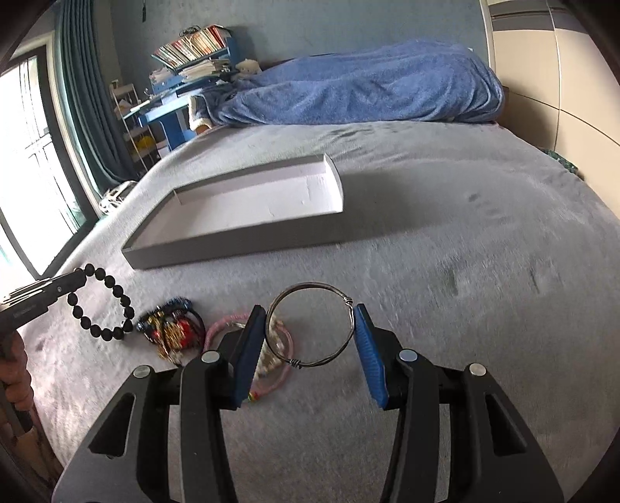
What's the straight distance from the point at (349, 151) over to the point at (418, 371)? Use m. 0.487
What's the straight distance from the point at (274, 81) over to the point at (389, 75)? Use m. 0.597
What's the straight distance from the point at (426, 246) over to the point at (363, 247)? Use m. 0.067
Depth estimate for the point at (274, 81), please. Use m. 1.001
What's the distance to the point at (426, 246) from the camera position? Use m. 0.222
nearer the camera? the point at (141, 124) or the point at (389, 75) point at (389, 75)
